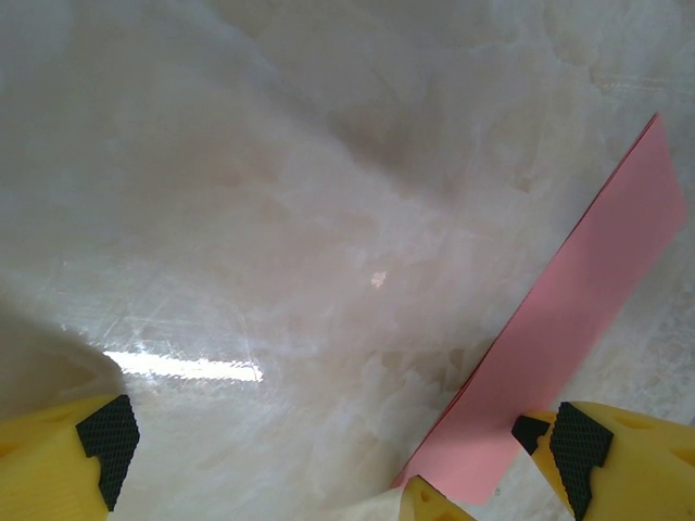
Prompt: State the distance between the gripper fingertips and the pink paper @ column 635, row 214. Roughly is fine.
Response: 20 cm

